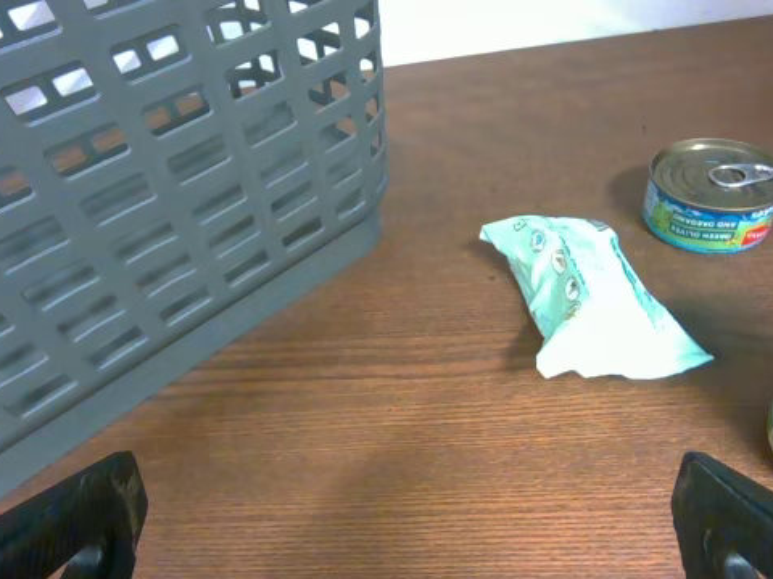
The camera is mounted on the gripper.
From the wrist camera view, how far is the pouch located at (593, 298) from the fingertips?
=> 17.6 centimetres
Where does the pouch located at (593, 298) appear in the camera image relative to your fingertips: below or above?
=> above
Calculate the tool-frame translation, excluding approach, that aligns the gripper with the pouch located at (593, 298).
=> 8.5 centimetres right and 3.5 centimetres down
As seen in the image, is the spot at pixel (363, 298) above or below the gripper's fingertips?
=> above
